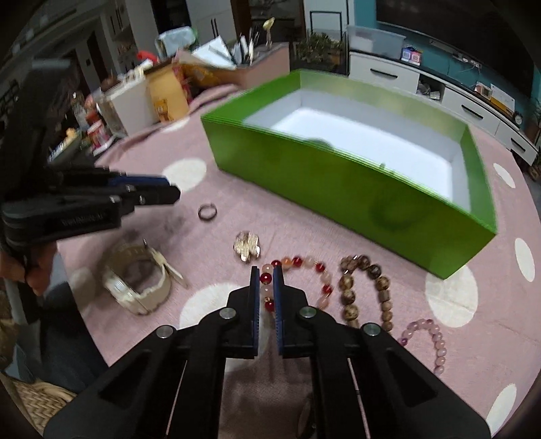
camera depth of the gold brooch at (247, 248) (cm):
16.2
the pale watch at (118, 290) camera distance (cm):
12.1
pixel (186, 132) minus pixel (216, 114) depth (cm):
12.5
